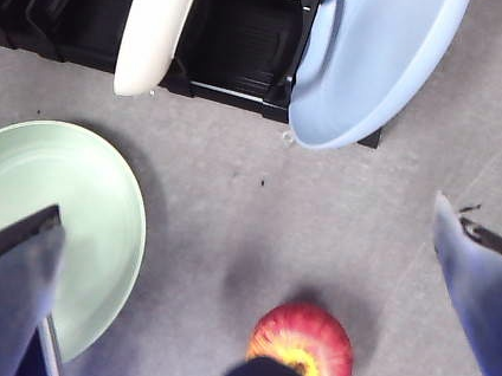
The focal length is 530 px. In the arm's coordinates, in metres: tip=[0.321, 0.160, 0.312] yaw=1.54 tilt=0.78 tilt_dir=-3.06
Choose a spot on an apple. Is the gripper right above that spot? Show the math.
Apple: at (301, 338)
Going straight down, the gripper lands at: (291, 300)
Offset right in the image ≈ 0.007 m
Offset up in the image ≈ -0.024 m
Image right, in the arm's axes = (cos(yaw), sin(yaw)) = (cos(1.54), sin(1.54)) = (0.031, 1.000)
Image up, in the arm's axes = (-sin(yaw), cos(yaw)) = (-1.000, 0.031)
Move = offset right × image right + offset up × image up = 0.007 × (0.031, 1.000) + (-0.024) × (-1.000, 0.031) = (0.024, 0.006) m
New position = tip + move = (0.321, 0.160) + (0.024, 0.006) = (0.345, 0.166) m
Distance to move = √(0.024² + 0.006²) = 0.025 m
Lined up (within 0.02 m)? 0.025 ≥ 0.02, so no
